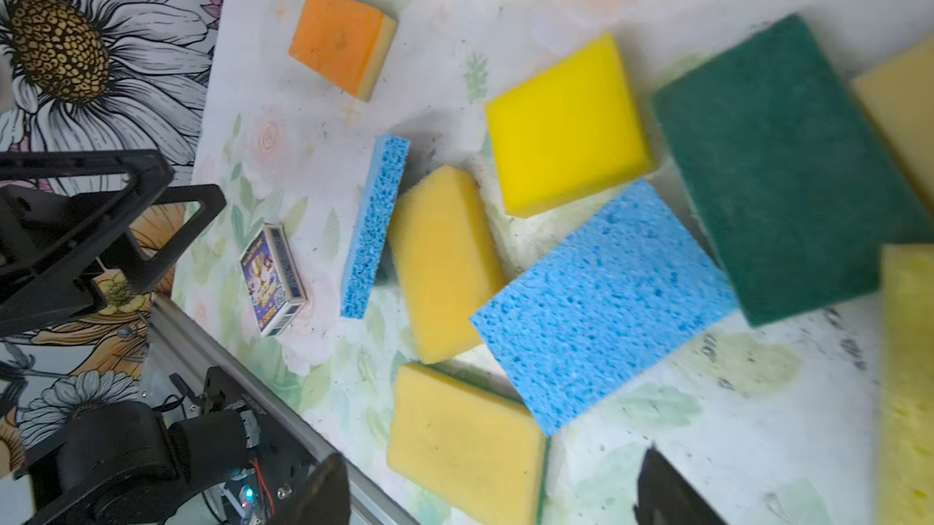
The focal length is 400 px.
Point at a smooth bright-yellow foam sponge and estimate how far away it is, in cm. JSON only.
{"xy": [564, 126], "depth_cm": 22.2}
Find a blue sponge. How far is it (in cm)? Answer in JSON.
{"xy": [391, 147], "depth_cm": 26.1}
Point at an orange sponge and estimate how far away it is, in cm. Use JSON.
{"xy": [344, 35], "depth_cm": 34.5}
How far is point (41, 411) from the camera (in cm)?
51.6
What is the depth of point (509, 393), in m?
0.260
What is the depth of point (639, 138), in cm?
20.2
